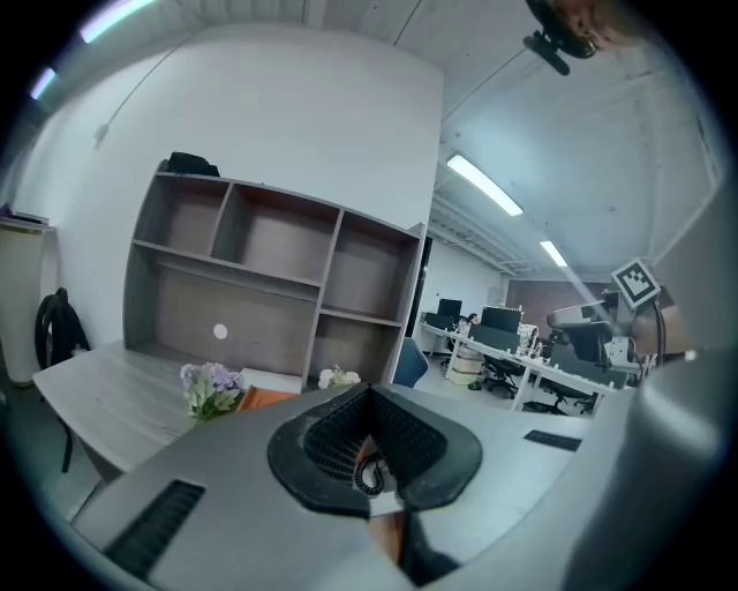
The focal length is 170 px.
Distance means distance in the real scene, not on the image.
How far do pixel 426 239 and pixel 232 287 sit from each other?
3.84 m

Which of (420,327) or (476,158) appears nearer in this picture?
(476,158)

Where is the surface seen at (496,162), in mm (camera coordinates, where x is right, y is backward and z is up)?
(1474, -1423, 1536)

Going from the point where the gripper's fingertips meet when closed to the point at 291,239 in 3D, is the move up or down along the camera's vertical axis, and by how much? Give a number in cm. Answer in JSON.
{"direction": "up", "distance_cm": 23.3}

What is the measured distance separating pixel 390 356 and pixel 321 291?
0.981ft

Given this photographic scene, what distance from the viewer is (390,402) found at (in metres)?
0.08

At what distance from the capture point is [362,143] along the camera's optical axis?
1.820 ft

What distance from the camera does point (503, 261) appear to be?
3.75 metres

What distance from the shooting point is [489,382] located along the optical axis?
246.9 cm

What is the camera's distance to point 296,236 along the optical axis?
52.0 cm

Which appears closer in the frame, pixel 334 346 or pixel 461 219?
pixel 334 346

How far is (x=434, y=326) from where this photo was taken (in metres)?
3.21

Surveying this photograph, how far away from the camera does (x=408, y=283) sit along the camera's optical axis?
1.742 ft

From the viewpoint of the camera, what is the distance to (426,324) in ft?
11.22

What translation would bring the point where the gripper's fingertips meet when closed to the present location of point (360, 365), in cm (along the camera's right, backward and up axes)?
(-3.8, -51.0, -20.9)

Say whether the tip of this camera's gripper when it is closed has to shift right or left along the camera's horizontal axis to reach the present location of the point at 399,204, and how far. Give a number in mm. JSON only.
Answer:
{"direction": "right", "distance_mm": 113}

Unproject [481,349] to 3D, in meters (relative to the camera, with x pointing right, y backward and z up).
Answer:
(1.575, -2.107, -0.753)

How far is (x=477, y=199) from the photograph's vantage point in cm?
214.0

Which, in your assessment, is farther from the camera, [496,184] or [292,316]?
[496,184]

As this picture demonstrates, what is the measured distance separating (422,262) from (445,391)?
2.60 metres

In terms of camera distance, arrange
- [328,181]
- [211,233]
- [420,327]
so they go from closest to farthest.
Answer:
[211,233]
[328,181]
[420,327]

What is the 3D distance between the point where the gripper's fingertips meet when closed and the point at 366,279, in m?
0.50

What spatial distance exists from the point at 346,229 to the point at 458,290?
400.1 centimetres

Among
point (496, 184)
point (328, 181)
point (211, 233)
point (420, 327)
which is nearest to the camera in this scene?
point (211, 233)

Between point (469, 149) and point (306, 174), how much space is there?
6.621 feet

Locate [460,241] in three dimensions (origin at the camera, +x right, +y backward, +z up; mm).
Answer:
(2038, -3473, 1184)

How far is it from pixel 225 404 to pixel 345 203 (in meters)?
0.67
